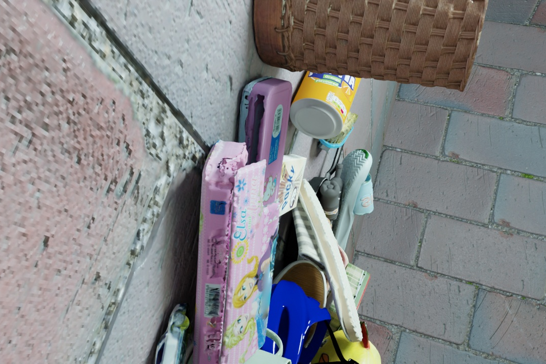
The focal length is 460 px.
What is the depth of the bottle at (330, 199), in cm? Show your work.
Opposite edges: (332, 178), (332, 221)
Real size across the view: about 8.1 cm
Apparent size = 221 - 178 = 43 px
Depth = focal length * real size / apparent size = 460 * 8.1 / 43 = 86.7 cm
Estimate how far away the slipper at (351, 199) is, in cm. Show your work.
Opposite edges: (359, 149), (344, 249)
Real size across the view: about 21.1 cm
Apparent size = sqrt((359 - 344)^2 + (249 - 149)^2) = 101 px
Depth = focal length * real size / apparent size = 460 * 21.1 / 101 = 96.1 cm
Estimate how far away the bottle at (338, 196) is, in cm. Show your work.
Opposite edges: (338, 163), (335, 218)
Real size across the view: about 10.9 cm
Apparent size = sqrt((338 - 335)^2 + (218 - 163)^2) = 55 px
Depth = focal length * real size / apparent size = 460 * 10.9 / 55 = 91.2 cm
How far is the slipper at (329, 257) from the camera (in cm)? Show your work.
Opposite edges: (302, 180), (356, 342)
Real size across the view: about 27.0 cm
Apparent size = sqrt((356 - 302)^2 + (342 - 180)^2) = 171 px
Depth = focal length * real size / apparent size = 460 * 27.0 / 171 = 72.6 cm
